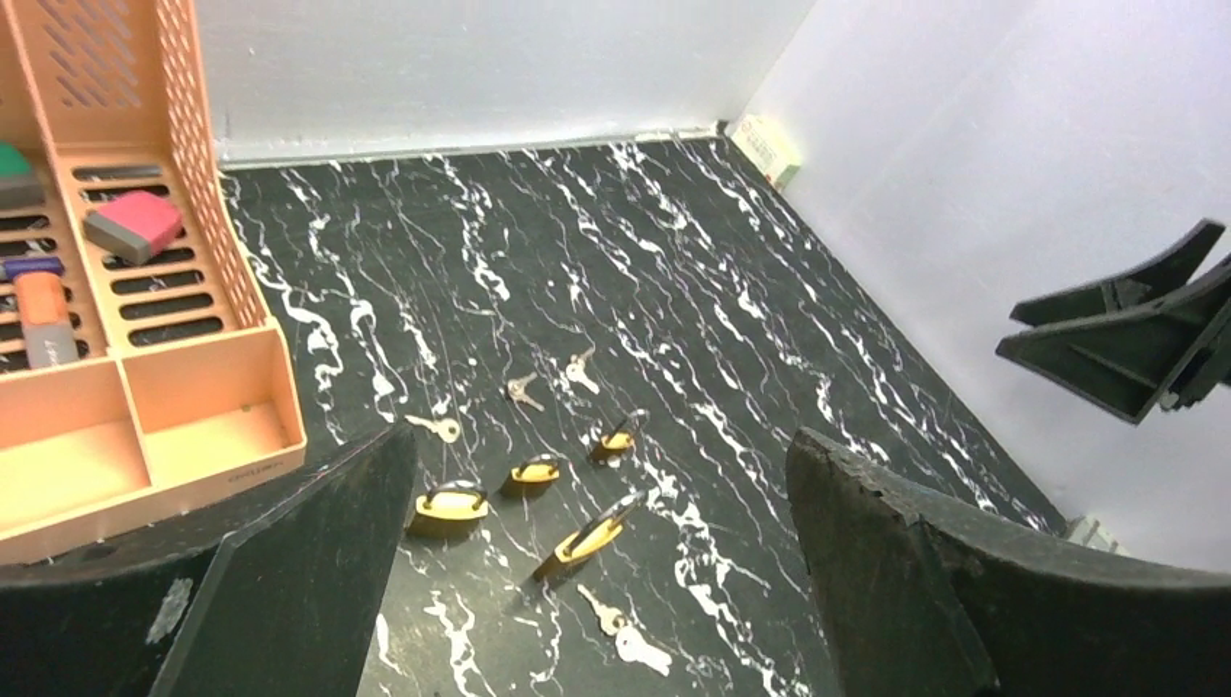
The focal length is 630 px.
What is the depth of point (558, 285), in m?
0.639
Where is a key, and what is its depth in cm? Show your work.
Position in the image: (613, 620)
Edges: (578, 587), (620, 629)
Apparent size = √((620 - 578)² + (629 - 587)²) = 59 px
Physical size ≈ 4.3 cm
Depth = focal length × physical size / apparent size = 630 × 4.3 / 59 = 45.9 cm
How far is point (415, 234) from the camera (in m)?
0.599
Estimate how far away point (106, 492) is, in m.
0.358
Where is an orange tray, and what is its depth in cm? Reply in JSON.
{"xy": [206, 413], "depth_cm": 42.0}
